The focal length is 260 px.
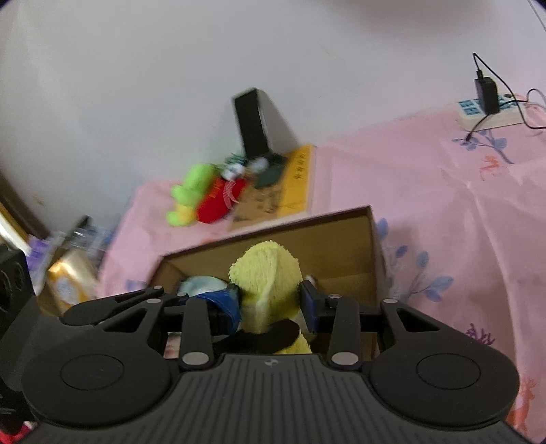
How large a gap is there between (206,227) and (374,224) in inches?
18.04

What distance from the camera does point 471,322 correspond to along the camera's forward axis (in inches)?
7.30

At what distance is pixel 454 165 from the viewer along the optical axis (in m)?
0.330

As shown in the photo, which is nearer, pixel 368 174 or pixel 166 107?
pixel 368 174

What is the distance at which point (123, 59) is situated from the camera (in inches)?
19.06

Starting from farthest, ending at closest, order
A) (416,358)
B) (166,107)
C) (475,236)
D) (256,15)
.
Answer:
(166,107), (256,15), (475,236), (416,358)

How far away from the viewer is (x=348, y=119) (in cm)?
53.2

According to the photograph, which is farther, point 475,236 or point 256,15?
point 256,15

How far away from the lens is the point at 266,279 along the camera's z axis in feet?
0.430

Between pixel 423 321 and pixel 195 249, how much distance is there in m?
0.311

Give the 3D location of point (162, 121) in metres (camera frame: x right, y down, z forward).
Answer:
(-0.305, -0.282, 0.619)

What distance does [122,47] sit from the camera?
45.7cm

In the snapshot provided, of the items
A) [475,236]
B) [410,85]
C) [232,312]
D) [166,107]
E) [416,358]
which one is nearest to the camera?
[416,358]

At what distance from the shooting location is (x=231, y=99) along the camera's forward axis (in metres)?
0.549

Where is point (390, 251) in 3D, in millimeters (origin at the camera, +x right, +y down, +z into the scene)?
(153, 36, 305)

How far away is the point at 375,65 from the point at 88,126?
0.875m

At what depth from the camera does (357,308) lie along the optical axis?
0.095 meters

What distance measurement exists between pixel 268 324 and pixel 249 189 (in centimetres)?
48.7

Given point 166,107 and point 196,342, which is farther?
point 166,107

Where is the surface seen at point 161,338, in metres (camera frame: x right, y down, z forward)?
(-0.041, 0.042, 0.080)

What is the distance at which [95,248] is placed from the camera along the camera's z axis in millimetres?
733

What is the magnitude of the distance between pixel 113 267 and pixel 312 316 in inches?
27.76

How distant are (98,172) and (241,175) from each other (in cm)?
64.1
